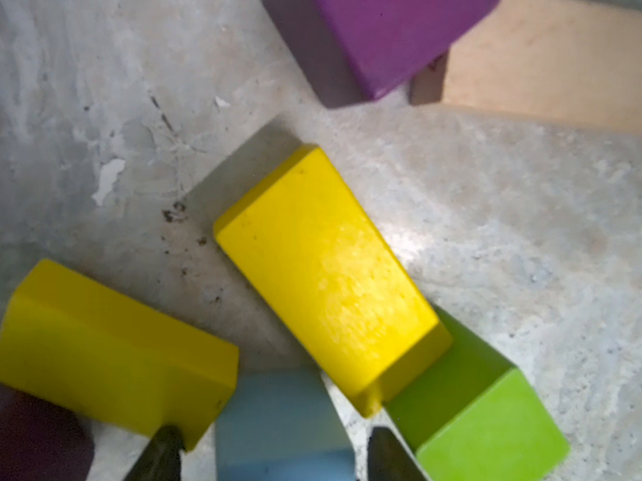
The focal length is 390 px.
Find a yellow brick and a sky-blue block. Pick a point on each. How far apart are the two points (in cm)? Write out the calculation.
Yellow brick: pixel (96, 353), depth ≈ 8.7 cm
Sky-blue block: pixel (283, 446), depth ≈ 8.3 cm
Offset in the image plane ≈ 4.5 cm
Depth offset = 8.7 - 8.3 = 0.4 cm
Straight-line distance = √(offset in the image plane² + depth offset²) = √(4.5² + 0.4²) = 4.5 cm
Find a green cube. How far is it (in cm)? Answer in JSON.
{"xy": [477, 426], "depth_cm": 8.7}
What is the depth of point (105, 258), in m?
0.097
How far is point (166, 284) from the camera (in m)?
0.101
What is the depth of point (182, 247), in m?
0.099
